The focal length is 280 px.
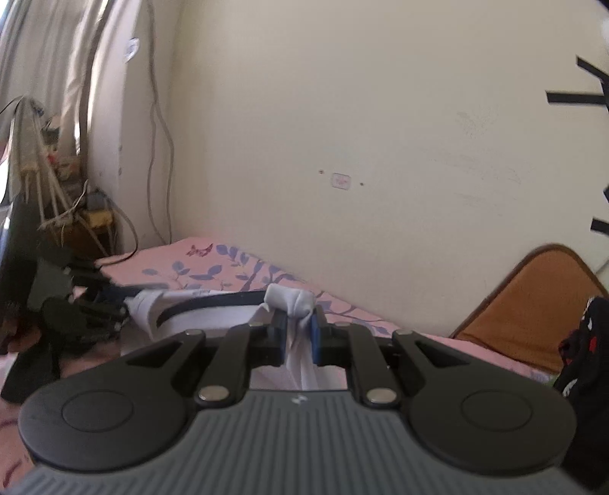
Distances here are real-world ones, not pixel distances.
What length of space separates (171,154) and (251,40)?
0.384 m

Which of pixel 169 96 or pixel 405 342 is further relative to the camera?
pixel 169 96

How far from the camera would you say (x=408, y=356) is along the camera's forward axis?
0.237ft

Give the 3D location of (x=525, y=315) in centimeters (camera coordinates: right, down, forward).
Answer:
(29.4, 8.1, 26.2)

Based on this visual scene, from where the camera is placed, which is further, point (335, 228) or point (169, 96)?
point (169, 96)

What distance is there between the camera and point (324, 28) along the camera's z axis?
355mm

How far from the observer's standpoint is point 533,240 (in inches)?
10.17

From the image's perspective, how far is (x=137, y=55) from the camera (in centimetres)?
54.0

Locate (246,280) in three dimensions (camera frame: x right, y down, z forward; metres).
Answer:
(-0.104, 0.057, 0.567)

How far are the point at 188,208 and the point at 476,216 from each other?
24.64 inches

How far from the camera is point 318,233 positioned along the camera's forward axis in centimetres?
45.4

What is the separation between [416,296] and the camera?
14.74 inches

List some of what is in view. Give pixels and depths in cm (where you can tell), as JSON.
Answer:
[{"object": "orange cushion", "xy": [533, 297], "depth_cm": 25.4}, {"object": "cream wall", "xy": [342, 114], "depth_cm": 38.3}, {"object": "dark garment", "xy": [582, 342]}]

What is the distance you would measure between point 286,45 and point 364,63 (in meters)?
0.164

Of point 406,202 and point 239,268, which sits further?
point 239,268

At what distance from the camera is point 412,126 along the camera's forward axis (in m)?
0.328

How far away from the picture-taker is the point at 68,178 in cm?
73.8

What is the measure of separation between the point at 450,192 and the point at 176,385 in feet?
1.197
